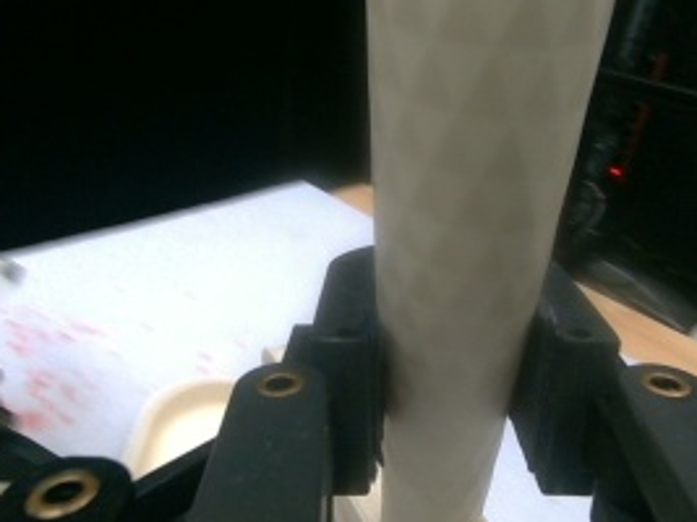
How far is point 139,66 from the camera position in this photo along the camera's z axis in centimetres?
109.3

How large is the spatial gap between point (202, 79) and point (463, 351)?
1213 mm

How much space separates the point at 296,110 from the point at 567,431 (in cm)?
135.3

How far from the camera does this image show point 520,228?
6.8 centimetres

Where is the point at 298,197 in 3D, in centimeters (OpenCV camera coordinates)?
(-4.9, -6.4, 58.3)

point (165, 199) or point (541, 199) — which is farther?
point (165, 199)

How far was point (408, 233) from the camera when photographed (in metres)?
0.07

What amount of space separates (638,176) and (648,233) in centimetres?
18.4

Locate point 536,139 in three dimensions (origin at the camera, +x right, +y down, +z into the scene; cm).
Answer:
(2.1, -1.3, 6.1)

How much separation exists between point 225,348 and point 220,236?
0.15 metres

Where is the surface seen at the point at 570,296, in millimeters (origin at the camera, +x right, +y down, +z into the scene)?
(35, 6, 87)

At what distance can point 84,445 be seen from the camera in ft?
0.96

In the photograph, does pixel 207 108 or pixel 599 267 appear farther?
pixel 599 267

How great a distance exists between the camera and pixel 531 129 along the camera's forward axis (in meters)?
0.06

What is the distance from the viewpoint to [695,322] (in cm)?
157.1

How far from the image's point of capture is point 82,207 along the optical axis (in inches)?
44.22

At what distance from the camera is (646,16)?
1.66m

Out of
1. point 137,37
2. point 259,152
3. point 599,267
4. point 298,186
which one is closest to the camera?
point 298,186

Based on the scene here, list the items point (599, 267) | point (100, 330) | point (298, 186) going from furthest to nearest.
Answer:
point (599, 267) → point (298, 186) → point (100, 330)

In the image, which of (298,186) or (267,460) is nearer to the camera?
(267,460)

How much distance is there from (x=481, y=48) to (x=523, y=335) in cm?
4.4

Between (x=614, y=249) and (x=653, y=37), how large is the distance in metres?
0.67

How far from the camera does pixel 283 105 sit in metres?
1.34
